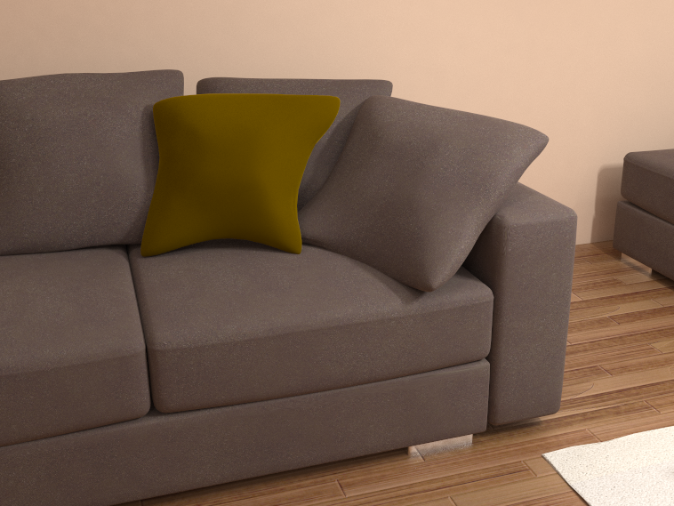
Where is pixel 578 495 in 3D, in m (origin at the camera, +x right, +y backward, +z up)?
(0.69, -2.33, -0.70)

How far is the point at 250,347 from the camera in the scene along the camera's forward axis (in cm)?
215

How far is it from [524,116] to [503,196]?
1.65 meters

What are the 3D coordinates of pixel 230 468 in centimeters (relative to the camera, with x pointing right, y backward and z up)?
(-31, -228, -62)

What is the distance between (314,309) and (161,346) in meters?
0.43

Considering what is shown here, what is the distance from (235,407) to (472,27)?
2.21m

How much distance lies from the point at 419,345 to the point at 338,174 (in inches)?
26.1

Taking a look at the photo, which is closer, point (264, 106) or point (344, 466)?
point (344, 466)

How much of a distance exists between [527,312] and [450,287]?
0.85ft

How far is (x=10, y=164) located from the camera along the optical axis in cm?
257

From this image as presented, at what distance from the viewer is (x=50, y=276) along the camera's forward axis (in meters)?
2.41

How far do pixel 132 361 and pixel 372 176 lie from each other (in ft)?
3.10

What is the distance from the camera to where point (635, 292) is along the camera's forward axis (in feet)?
11.9

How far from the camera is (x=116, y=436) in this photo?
2132 millimetres

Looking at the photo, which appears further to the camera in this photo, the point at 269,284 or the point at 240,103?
the point at 240,103

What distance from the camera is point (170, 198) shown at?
8.43ft

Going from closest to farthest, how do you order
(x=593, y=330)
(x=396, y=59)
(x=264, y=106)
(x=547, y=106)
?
(x=264, y=106), (x=593, y=330), (x=396, y=59), (x=547, y=106)

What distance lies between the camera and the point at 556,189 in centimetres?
405

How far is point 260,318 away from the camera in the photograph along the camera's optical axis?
217 cm

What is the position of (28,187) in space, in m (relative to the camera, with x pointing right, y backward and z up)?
(-1.02, -2.56, 0.22)

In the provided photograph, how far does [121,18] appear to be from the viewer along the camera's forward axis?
123 inches

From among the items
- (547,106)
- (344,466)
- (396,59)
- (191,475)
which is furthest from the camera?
(547,106)
